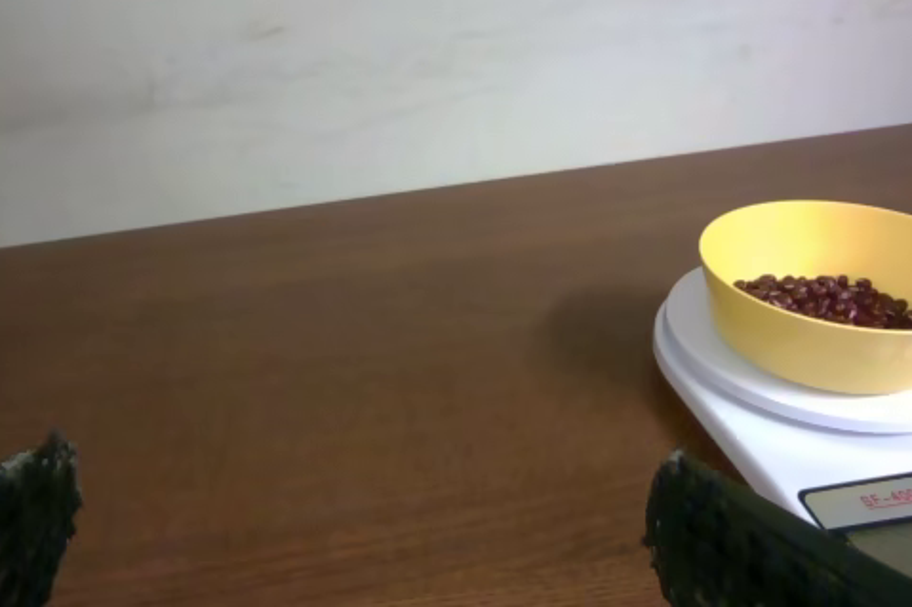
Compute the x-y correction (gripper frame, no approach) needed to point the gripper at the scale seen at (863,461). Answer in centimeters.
right 21.1 and down 11.9
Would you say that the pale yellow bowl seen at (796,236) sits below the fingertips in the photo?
no
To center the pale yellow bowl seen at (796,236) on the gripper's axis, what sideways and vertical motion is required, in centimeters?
right 23.7 and down 6.4
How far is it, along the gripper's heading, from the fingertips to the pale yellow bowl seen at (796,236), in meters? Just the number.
0.244
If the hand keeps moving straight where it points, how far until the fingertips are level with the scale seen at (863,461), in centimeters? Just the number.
12.9
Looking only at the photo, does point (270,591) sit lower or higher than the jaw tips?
lower
